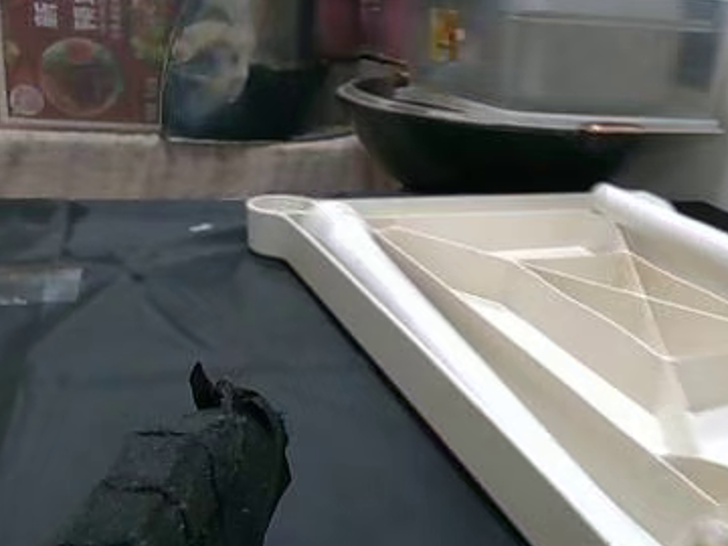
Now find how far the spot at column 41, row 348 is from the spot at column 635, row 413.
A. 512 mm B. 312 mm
B

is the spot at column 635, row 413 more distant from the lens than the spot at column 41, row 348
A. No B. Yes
A

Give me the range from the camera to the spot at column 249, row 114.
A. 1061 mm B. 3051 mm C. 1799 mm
A

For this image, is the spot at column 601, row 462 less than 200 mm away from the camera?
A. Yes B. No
B

